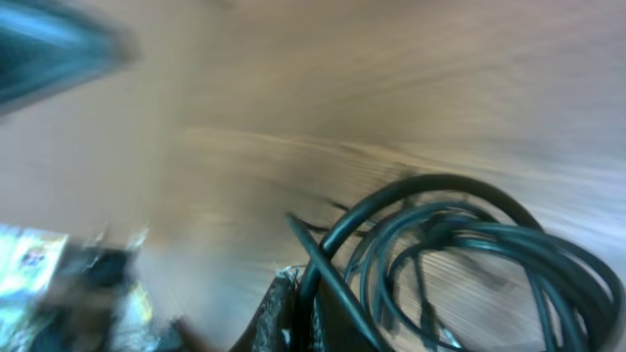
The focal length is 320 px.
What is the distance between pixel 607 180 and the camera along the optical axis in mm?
207

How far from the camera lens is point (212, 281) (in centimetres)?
54.2

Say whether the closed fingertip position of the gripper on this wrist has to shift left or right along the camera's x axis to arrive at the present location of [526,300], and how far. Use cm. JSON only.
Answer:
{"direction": "right", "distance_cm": 15.1}

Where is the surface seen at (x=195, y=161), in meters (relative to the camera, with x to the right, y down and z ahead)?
(-0.281, -0.031, 0.774)

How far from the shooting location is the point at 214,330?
0.492 m

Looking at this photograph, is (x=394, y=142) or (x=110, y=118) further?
(x=110, y=118)

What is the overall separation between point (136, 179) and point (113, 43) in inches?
32.30

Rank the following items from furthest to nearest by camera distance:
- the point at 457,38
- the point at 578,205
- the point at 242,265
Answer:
the point at 242,265
the point at 457,38
the point at 578,205

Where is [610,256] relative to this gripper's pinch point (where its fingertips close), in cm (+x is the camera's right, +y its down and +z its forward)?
(18.7, 1.6, 10.1)

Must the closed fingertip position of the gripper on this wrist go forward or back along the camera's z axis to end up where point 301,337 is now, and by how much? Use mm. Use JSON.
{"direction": "back", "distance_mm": 24}

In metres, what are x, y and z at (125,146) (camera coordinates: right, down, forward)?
(-0.491, -0.075, 0.839)

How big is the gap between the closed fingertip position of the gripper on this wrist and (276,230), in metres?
0.363

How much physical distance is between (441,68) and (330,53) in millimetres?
205

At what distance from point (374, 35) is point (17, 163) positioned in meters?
0.813

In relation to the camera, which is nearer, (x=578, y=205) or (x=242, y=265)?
(x=578, y=205)

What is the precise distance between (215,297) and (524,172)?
18.49 inches

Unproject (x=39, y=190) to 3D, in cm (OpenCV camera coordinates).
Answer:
(-63.6, 3.7, 73.8)

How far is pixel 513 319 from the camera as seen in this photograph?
22.2 cm

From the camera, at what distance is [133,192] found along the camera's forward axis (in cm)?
86.5

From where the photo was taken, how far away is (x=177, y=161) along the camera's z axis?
87.7cm

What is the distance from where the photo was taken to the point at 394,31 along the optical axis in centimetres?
39.6

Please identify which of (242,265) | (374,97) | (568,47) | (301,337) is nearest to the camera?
(301,337)

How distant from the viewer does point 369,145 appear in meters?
0.371

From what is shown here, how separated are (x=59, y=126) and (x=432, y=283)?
2.857 ft

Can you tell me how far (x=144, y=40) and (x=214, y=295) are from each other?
696 millimetres

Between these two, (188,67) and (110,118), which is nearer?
(110,118)

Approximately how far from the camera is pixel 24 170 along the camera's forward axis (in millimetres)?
717
